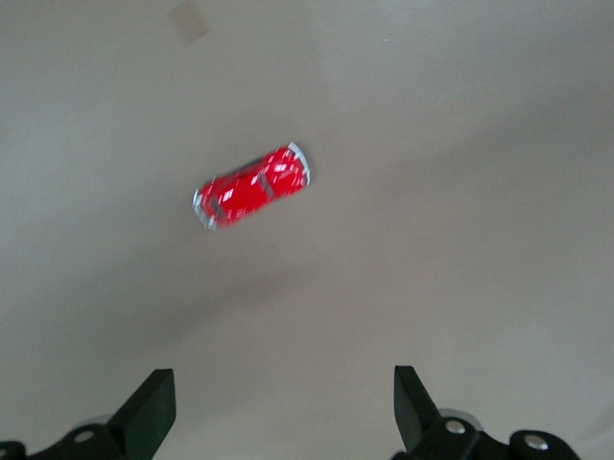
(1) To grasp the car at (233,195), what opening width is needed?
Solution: Approximately 43 mm.
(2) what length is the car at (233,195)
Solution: 123 mm.
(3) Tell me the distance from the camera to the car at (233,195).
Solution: I'd say 355 mm.
